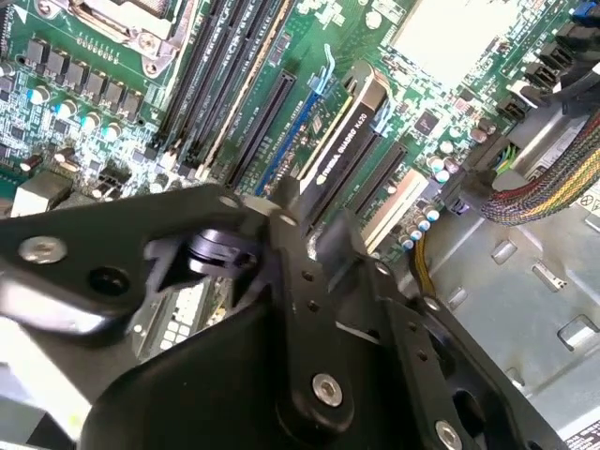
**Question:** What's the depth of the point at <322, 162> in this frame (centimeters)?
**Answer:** 16.3 cm

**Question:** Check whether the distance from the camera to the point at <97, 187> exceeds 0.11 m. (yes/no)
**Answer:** yes

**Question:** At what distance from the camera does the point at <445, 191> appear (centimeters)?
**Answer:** 24.1 cm

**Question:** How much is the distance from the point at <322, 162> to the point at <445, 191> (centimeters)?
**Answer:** 11.5 cm

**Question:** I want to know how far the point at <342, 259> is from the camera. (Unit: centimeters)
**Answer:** 12.9 cm

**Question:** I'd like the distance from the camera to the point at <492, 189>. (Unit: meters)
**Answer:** 0.179 m

